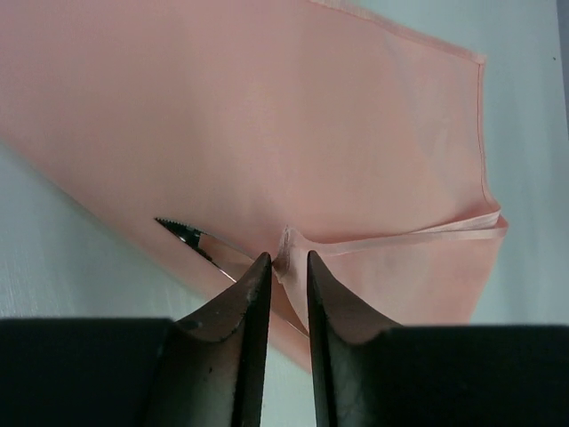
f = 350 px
Question: Judge whether the spot at pixel (359, 178) lies more than 10 centimetres away from the camera. Reply YES or NO.
Answer: YES

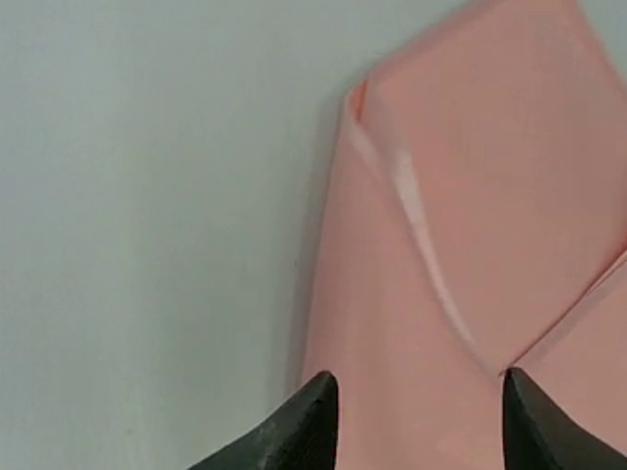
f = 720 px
Question: Judge whether the spot at pixel (573, 50) lies more than 79 centimetres away from the camera. Reply YES or NO.
Answer: NO

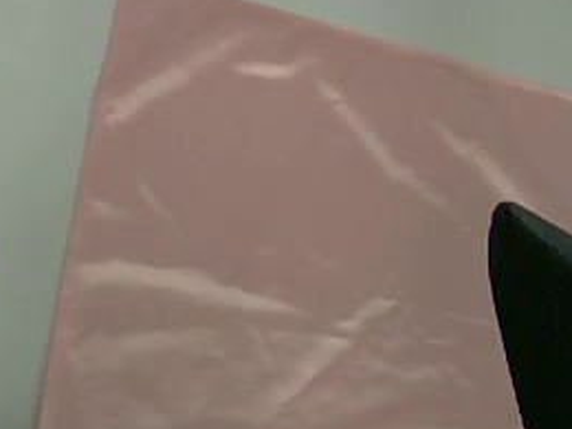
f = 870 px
Question: Judge whether the spot at pixel (12, 328) lies more than 23 centimetres away from the camera. Reply YES or NO.
Answer: YES

